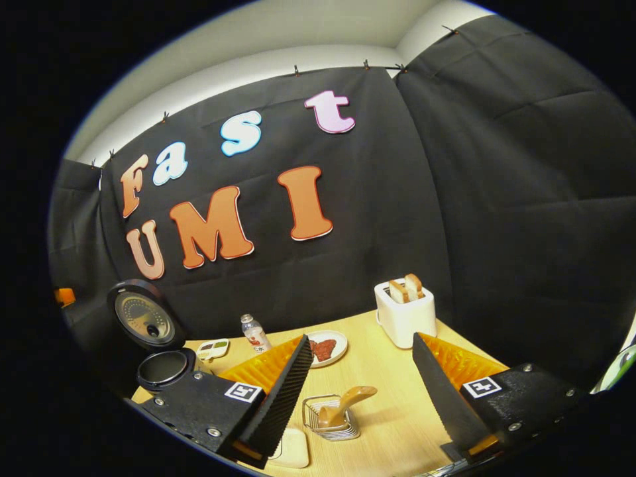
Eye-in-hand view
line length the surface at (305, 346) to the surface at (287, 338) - 689 millimeters
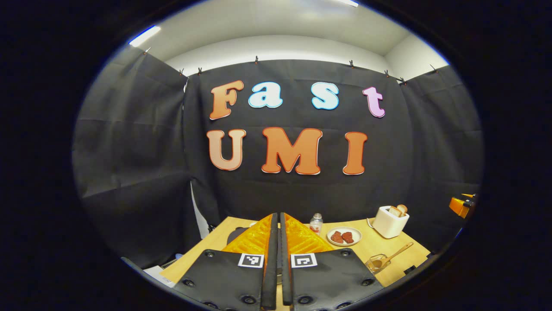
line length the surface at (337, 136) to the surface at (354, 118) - 194 millimeters
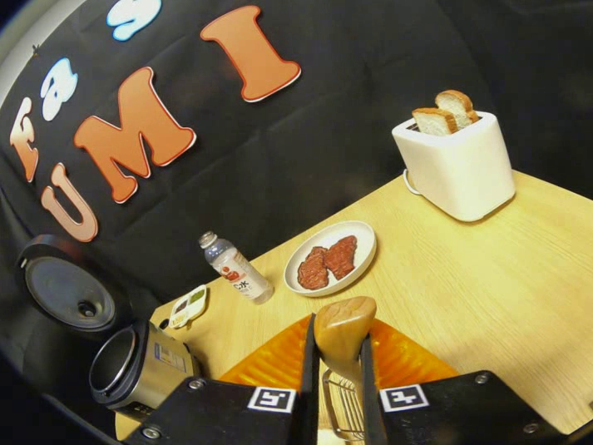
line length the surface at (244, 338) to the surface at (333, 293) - 201 millimeters
